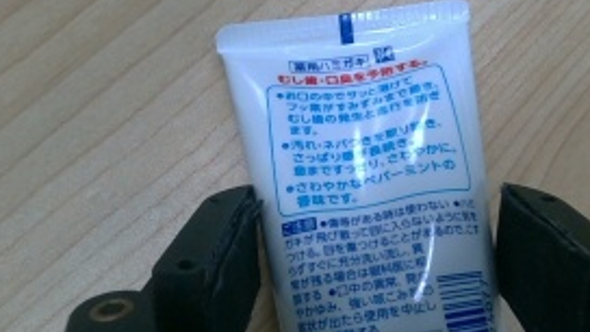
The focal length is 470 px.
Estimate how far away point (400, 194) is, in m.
0.096
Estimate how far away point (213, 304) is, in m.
0.068
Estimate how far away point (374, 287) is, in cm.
9.0
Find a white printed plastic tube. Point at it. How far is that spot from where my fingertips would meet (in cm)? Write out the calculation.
Where the fingertips would meet: at (370, 224), depth ≈ 11.4 cm
White printed plastic tube: at (354, 90), depth ≈ 10.8 cm
Ahead = object depth − fingertip depth = 10.8 − 11.4 = -0.6 cm
Right of the fingertips ≈ -0.4 cm
Down from the fingertips ≈ -3.1 cm
Distance = √(ahead² + right² + down²) = √((-0.6)² + (-0.4)² + (-3.1)²) = 3.2 cm
